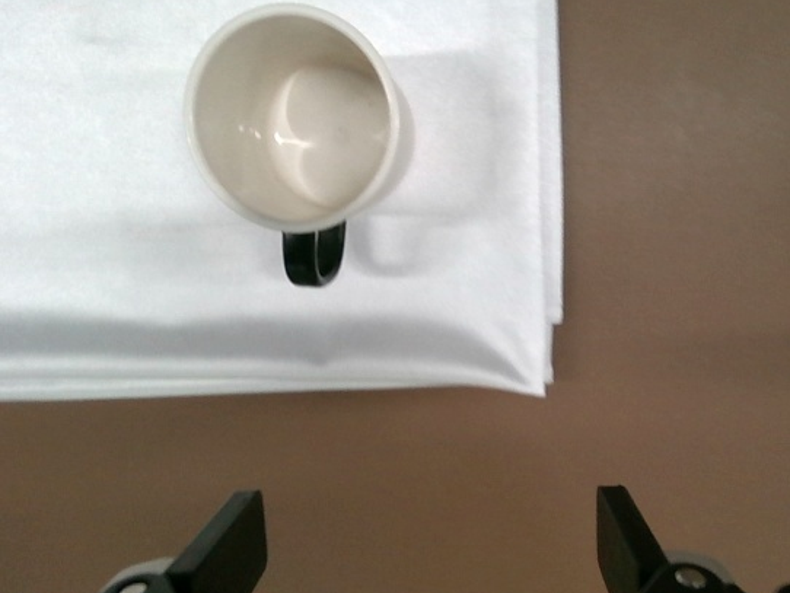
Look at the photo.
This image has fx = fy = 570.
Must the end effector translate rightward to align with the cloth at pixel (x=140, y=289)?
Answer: No.
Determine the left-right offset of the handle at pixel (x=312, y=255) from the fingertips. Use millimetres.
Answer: 66 mm to the left.
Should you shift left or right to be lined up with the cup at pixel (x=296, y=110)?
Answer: Left.
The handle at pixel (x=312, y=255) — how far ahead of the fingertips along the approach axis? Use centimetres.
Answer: Approx. 12.4 cm.
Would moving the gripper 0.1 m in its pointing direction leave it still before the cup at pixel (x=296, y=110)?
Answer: Yes.
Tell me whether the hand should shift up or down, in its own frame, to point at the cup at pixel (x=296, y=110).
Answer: Up.
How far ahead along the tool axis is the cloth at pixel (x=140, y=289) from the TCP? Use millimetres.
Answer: Approx. 183 mm.
